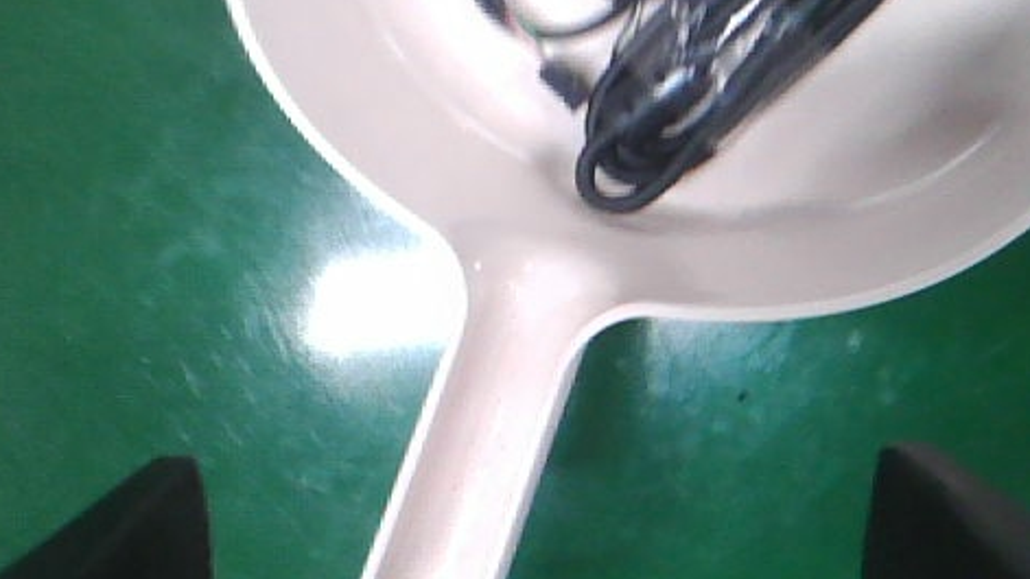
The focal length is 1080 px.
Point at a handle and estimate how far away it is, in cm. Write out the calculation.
Pixel: (451, 525)
Edges: (384, 519), (508, 562)
Span in pixels = sqrt((508 - 384)^2 + (562 - 519)^2) = 131 px
True span: about 3.0 cm
Depth = focal length * true span / span in pixels = 1080 * 3.0 / 131 = 24.7 cm
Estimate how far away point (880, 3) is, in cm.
26.5
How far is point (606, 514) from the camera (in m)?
0.312
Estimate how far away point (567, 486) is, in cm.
31.3
